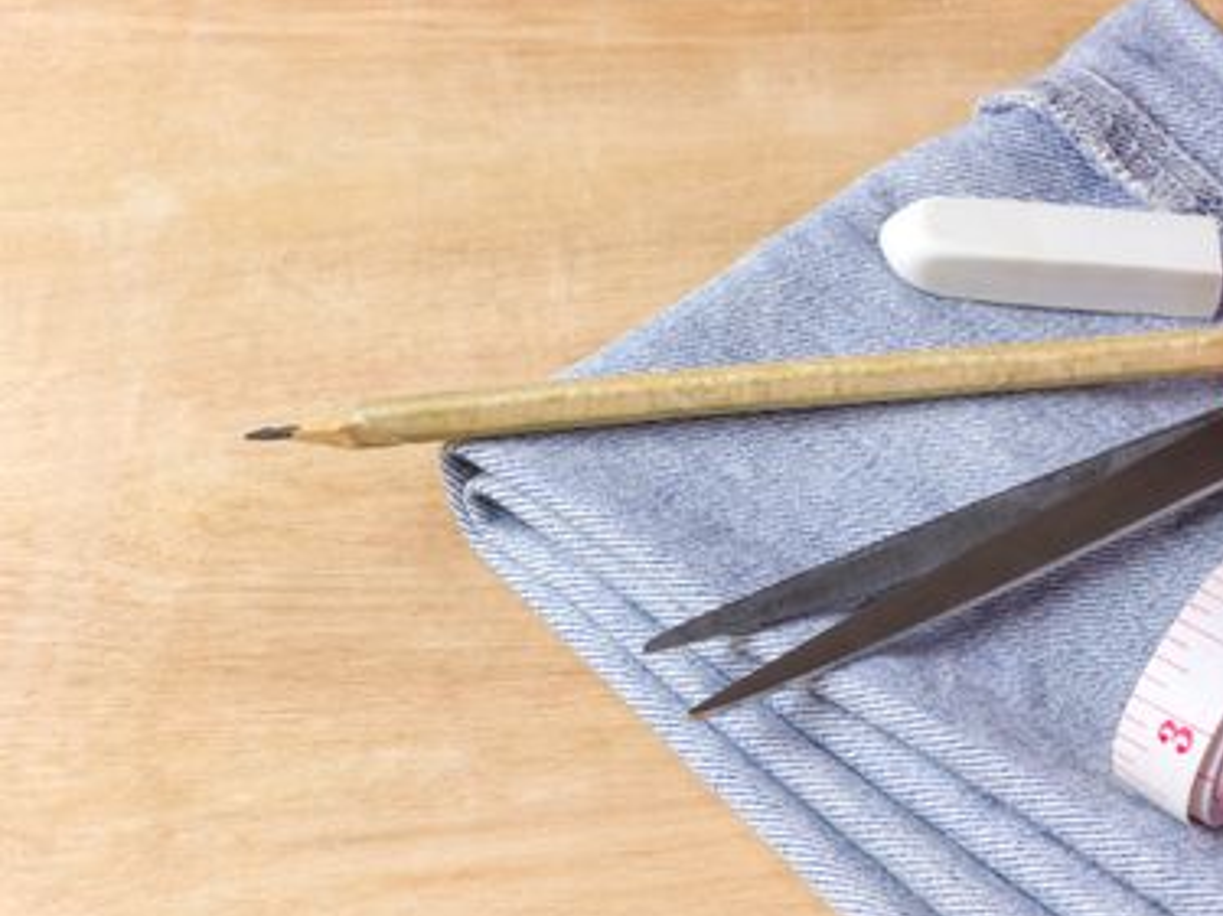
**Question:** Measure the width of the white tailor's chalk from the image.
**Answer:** Close to 1.7 cm.

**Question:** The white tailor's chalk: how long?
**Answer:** I'd guess 6.0 cm.

